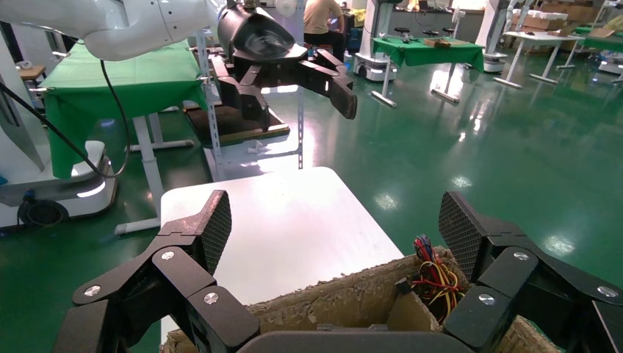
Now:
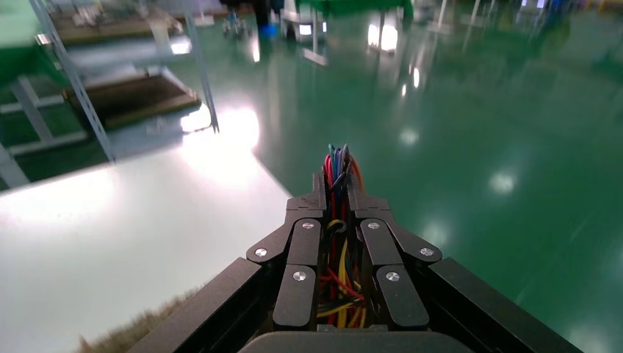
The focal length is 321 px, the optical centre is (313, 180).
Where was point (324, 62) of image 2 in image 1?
[391, 101]
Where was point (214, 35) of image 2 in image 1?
hidden
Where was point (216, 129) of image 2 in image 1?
[300, 156]
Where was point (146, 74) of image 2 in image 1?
hidden
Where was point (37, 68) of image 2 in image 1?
[192, 96]
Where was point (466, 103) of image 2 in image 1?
[527, 158]
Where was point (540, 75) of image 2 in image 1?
[611, 139]
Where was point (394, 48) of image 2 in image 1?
[459, 95]
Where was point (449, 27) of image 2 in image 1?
[519, 80]
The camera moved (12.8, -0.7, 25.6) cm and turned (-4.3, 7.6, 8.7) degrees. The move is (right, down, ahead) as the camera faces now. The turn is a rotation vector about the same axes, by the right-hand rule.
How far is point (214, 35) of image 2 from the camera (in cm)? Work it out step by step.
In image 1: hidden, so can't triangulate
Depth by eye ≈ 450.8 cm
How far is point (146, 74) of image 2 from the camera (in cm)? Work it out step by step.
In image 1: hidden, so can't triangulate
Depth by eye ≈ 192.1 cm
